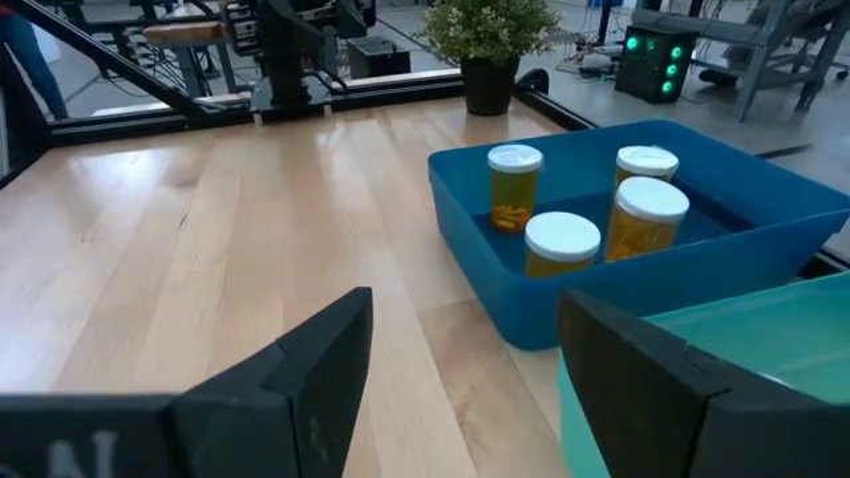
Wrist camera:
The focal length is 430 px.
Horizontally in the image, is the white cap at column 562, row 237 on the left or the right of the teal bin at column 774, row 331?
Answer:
Left.
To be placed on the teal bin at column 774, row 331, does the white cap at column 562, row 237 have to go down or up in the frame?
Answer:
Down.
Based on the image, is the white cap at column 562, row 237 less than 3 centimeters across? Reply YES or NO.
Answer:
NO.
